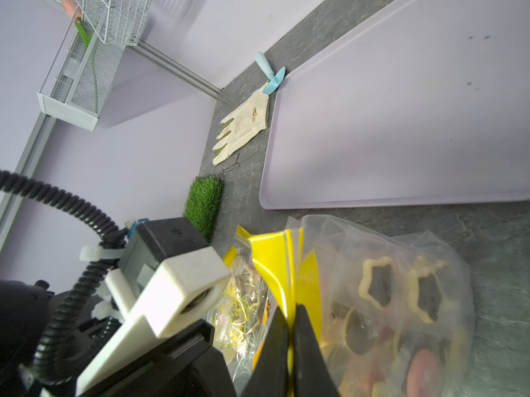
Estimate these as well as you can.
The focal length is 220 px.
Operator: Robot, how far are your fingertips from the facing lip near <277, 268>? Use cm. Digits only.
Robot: 2.4
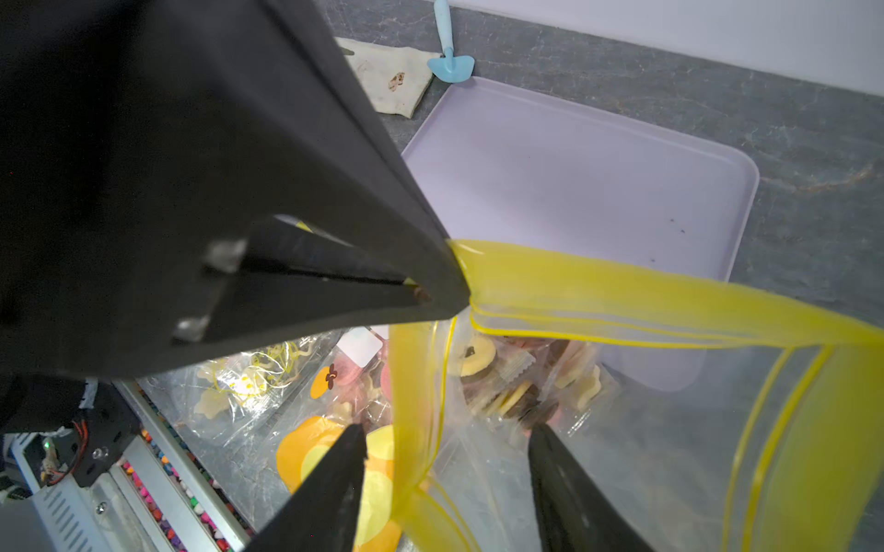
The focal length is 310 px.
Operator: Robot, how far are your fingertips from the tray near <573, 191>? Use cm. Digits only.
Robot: 33.7
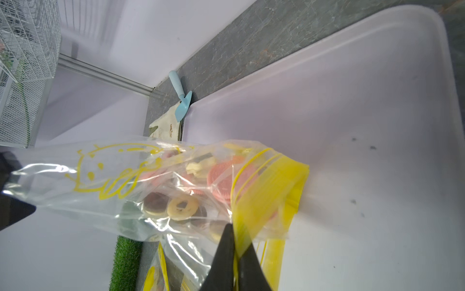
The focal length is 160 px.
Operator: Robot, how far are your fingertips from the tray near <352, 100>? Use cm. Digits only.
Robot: 15.2
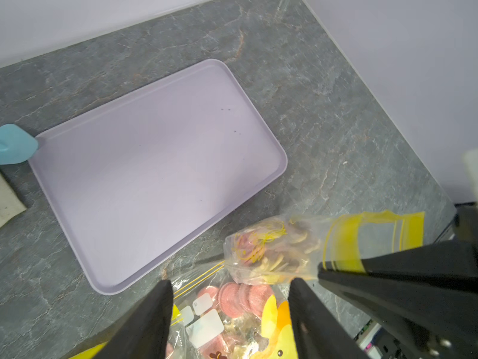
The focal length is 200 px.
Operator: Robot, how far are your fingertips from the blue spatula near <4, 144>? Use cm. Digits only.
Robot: 42.4
